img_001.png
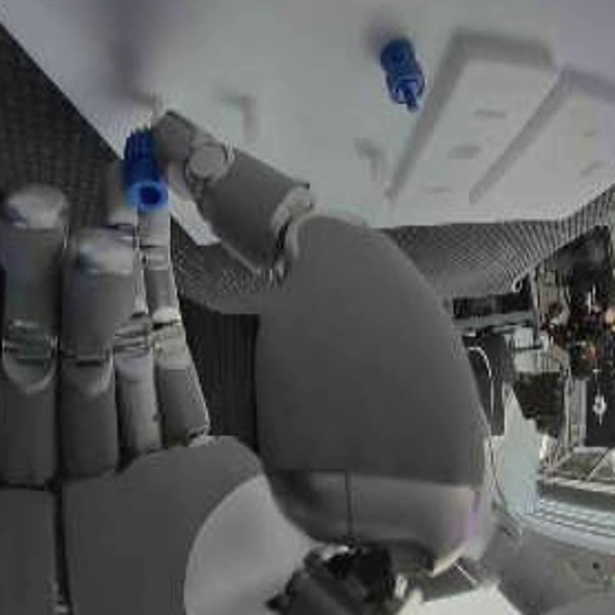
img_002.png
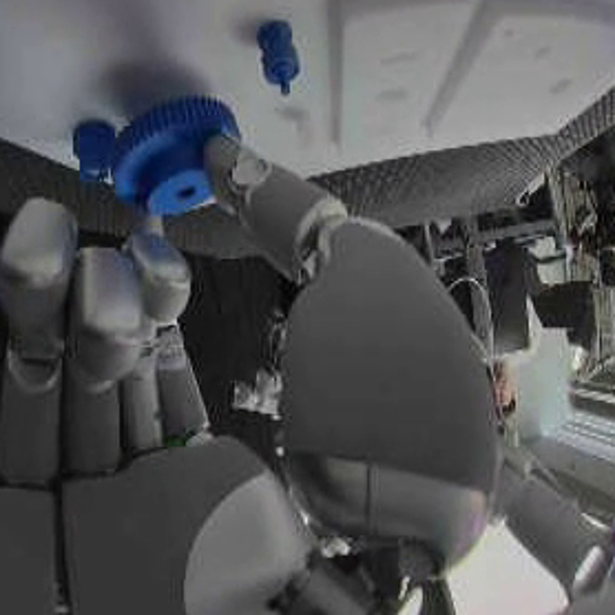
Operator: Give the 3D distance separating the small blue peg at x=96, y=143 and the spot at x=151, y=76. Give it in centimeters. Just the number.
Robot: 4.0
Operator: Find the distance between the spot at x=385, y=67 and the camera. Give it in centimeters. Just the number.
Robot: 11.7
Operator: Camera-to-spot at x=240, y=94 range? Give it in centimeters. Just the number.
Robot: 12.5
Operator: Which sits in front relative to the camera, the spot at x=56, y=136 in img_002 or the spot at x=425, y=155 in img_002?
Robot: spot at x=56, y=136 in img_002
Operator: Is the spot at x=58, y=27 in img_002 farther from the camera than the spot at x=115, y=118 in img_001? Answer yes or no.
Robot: no
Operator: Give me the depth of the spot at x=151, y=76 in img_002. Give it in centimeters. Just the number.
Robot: 9.4
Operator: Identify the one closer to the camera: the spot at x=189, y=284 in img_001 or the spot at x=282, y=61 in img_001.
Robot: spot at x=282, y=61 in img_001
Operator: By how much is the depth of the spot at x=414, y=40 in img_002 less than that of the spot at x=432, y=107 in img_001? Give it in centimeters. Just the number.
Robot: 2.1
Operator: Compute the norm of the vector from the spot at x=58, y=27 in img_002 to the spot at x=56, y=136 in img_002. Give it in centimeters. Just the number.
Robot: 6.9
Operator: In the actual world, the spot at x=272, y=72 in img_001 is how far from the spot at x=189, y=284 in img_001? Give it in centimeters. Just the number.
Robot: 37.5
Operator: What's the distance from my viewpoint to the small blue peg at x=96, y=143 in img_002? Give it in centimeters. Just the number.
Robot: 10.5
